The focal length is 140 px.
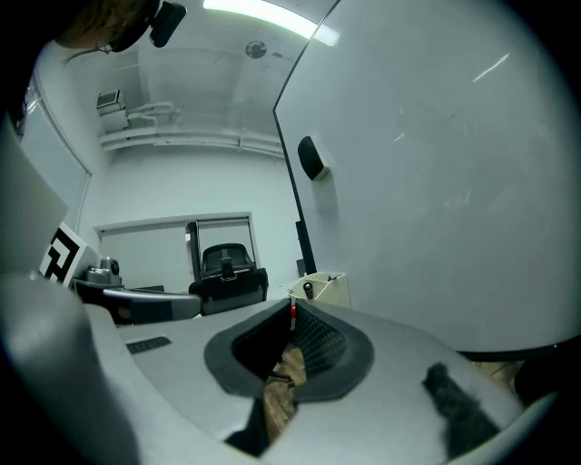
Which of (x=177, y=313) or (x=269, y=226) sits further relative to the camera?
(x=269, y=226)

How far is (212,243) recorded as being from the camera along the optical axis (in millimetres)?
1708

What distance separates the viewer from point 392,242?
0.19 metres

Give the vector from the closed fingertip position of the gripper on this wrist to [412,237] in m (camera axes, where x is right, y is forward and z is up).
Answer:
(0.181, 0.054, 0.046)

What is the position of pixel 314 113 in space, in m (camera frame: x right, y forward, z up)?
(0.060, 0.298, 0.322)

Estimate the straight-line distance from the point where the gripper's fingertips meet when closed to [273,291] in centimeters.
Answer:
138.1

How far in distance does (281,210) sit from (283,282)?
111.4 centimetres

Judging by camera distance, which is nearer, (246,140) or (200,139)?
(200,139)

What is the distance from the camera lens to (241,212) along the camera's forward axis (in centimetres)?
185.8

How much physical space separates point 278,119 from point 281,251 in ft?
5.55

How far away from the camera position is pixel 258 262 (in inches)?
72.32

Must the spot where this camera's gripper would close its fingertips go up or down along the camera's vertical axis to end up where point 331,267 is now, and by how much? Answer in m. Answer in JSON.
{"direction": "down", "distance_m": 0.033}

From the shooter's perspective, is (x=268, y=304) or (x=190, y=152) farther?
(x=190, y=152)

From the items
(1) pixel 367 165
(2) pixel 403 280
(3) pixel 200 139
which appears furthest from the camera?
(3) pixel 200 139

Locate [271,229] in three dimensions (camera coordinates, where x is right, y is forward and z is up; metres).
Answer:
(-0.299, 2.011, 0.049)

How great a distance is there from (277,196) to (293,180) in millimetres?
1815

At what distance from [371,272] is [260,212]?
1.89 meters

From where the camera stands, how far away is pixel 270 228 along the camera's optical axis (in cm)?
199.8

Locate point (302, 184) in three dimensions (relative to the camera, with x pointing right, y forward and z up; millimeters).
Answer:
(32, 396, 143)

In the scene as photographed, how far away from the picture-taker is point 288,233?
2.12 m

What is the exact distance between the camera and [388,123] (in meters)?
0.16

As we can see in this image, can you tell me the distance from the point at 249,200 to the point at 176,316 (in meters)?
1.99

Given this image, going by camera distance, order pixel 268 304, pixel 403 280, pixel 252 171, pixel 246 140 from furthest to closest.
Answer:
1. pixel 252 171
2. pixel 246 140
3. pixel 403 280
4. pixel 268 304

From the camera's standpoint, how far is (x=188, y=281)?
145.4 cm

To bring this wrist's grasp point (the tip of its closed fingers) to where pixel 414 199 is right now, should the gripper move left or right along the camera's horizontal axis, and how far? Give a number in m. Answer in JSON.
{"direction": "right", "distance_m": 0.179}

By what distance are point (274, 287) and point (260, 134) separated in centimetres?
217.0

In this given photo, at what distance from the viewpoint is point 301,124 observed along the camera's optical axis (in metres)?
0.35
